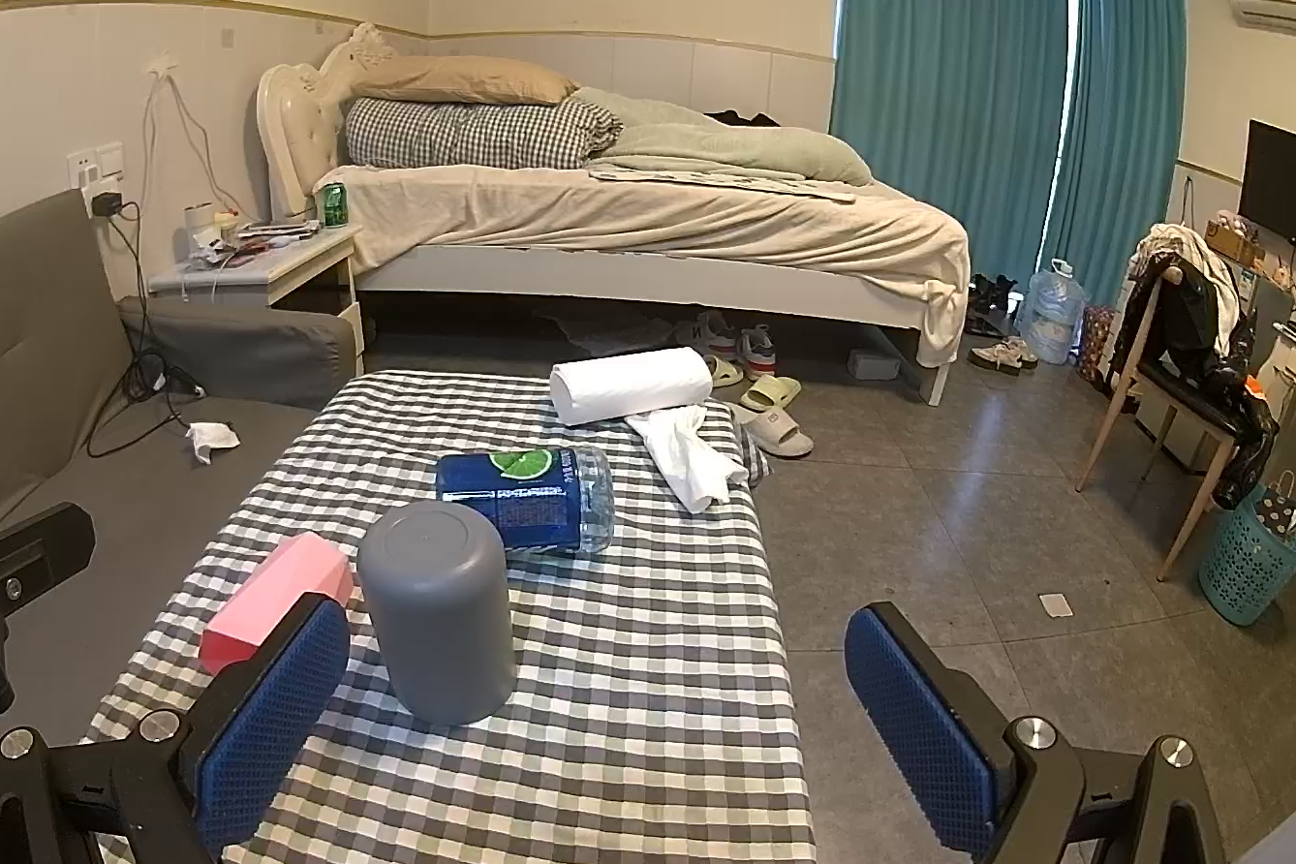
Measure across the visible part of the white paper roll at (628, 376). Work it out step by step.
Actual span ≈ 5.4 cm
Opposite edges: (625, 355), (635, 412)
Apparent span = √((635 - 625)² + (412 - 355)²) = 58 px
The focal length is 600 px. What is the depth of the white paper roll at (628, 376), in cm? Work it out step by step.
Depth = focal length · actual span / apparent span = 600 · 5.4 / 58 = 55.9 cm
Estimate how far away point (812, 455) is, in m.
1.46
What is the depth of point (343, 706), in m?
0.27
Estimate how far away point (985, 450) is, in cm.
151.5
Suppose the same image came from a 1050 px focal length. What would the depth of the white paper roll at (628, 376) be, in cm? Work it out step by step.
Depth = focal length · actual span / apparent span = 1050 · 5.4 / 58 = 97.8 cm
